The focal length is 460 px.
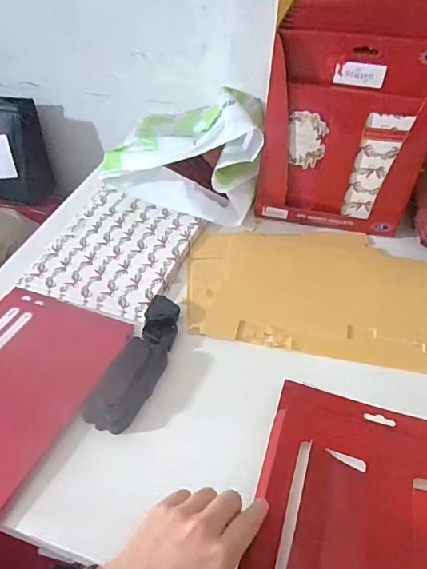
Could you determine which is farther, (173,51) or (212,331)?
(173,51)

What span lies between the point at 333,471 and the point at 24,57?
3.174 ft

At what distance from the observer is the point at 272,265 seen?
0.619m

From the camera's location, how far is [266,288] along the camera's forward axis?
0.588 metres

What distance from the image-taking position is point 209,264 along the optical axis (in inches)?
24.46

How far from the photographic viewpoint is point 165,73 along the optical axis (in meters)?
0.873

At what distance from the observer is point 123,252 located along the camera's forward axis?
63.0cm

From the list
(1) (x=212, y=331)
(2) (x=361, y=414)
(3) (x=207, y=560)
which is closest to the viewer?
(3) (x=207, y=560)

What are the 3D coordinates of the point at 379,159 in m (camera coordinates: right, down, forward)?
(0.211, -0.158, 0.617)

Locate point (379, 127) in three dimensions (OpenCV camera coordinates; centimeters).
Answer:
(19.9, -18.8, 58.7)

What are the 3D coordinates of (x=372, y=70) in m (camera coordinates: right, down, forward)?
(0.181, -0.244, 0.565)

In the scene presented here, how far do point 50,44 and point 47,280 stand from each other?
59.0 cm

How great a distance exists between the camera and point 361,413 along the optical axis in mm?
459

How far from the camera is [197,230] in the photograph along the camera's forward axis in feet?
2.204

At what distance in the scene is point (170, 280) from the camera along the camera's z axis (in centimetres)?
59.4

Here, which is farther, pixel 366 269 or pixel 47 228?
pixel 47 228

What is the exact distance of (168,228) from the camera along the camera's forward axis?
0.673 m

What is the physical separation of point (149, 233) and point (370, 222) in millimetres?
314

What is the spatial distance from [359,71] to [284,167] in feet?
0.459

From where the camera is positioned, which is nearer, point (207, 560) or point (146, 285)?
point (207, 560)

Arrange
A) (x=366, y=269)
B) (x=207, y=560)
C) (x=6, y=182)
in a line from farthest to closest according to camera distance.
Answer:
(x=6, y=182) > (x=366, y=269) > (x=207, y=560)

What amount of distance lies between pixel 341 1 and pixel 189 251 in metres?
0.409

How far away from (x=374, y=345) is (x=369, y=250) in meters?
0.179
